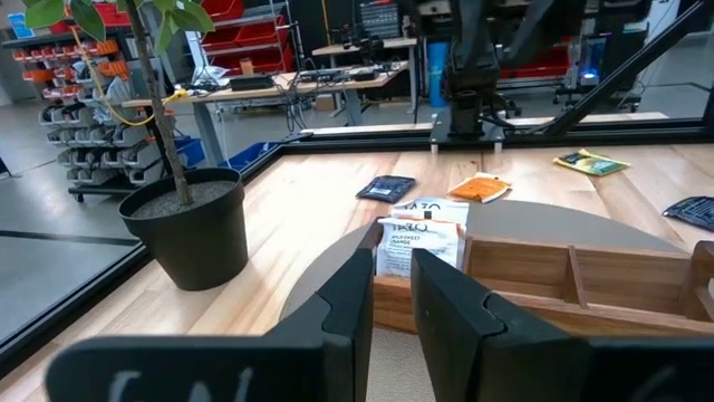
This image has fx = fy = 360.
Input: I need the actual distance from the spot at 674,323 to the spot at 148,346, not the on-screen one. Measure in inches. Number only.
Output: 10.8
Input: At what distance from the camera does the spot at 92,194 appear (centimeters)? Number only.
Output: 302.5
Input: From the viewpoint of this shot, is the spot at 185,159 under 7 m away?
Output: yes
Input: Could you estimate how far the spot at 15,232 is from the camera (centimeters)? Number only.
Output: 262.1
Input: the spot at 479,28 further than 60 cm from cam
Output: no
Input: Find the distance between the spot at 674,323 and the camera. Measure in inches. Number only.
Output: 8.2
